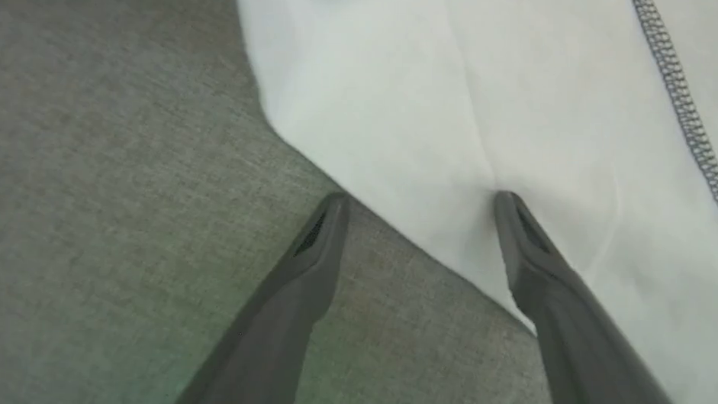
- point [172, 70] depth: 0.10 m
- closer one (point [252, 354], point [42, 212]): point [252, 354]
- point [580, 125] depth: 0.11 m
